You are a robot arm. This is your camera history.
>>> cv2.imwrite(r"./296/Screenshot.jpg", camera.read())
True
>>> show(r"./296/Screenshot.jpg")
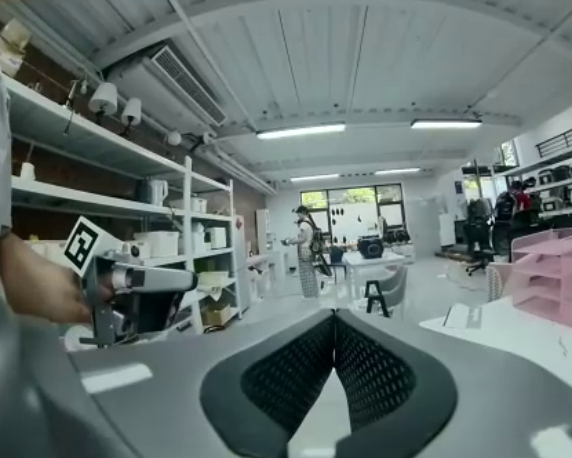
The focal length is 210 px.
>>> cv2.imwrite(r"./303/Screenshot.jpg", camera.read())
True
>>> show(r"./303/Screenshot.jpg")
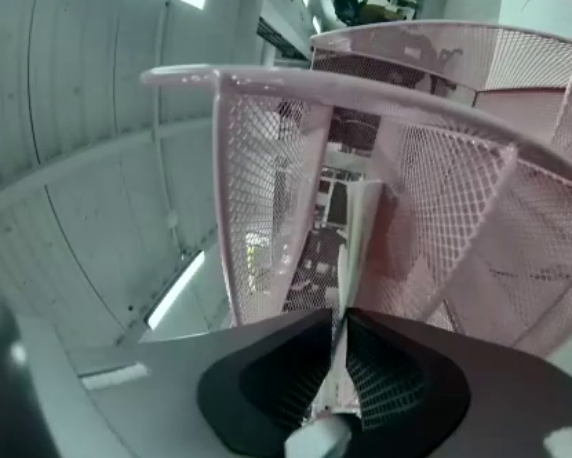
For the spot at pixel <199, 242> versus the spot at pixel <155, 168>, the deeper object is the spot at pixel <199, 242>.
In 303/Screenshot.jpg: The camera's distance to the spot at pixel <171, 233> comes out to 2.7 m.
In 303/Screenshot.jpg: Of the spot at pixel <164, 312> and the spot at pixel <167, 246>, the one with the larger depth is the spot at pixel <167, 246>.
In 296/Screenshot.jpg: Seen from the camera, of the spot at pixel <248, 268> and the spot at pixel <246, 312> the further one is the spot at pixel <248, 268>.
